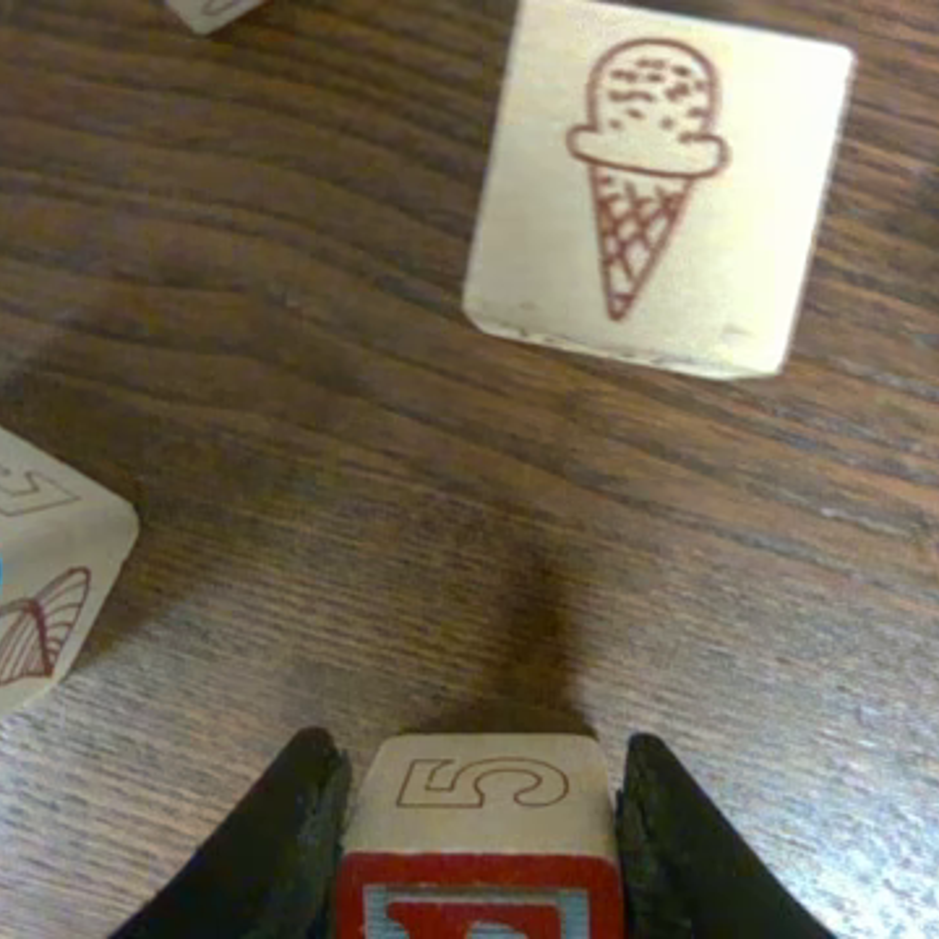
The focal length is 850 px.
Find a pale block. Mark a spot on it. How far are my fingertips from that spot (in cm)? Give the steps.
Where the fingertips would meet: at (473, 777), depth ≈ 9.5 cm
Pale block: at (671, 113), depth ≈ 7.6 cm
Forward = object depth - fingertip depth = 7.6 - 9.5 = -1.9 cm
Right of the fingertips ≈ 1.8 cm
Down from the fingertips ≈ -6.6 cm
Distance = √(forward² + right² + down²) = √((-1.9)² + 1.8² + (-6.6)²) = 7.1 cm
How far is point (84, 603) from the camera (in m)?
0.11
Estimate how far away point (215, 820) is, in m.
0.12
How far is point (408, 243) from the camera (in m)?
0.11
